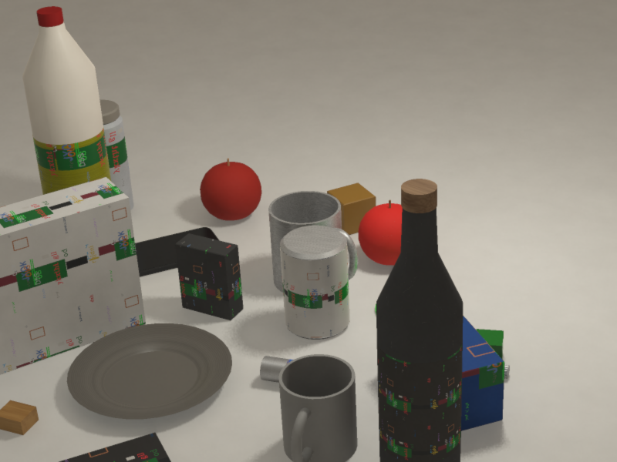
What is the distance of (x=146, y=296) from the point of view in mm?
1427

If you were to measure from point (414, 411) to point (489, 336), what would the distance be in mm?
244

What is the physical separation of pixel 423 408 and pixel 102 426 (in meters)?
0.354

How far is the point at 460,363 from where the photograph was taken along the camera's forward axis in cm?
104.9

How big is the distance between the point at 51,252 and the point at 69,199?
0.212ft

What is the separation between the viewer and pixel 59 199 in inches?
51.05

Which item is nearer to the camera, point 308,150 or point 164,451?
point 164,451

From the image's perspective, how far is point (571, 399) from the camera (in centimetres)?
121.1

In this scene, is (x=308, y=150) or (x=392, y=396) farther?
(x=308, y=150)

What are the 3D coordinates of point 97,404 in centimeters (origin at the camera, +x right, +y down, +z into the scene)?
(-21.7, 17.9, 121.9)

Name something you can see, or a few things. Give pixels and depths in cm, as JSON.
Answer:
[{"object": "block", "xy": [18, 417], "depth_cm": 120.0}, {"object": "bottle", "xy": [64, 108], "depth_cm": 142.9}]

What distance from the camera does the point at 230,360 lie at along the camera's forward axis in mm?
1272

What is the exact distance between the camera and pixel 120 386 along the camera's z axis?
49.60 inches

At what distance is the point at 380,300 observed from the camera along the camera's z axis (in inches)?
40.53

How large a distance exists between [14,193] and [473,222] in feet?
2.135

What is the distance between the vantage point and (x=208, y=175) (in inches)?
61.34

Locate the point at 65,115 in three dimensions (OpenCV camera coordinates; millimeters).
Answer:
(-294, -140, 1434)

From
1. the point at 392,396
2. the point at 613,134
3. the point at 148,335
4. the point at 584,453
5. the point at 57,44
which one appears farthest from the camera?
the point at 613,134
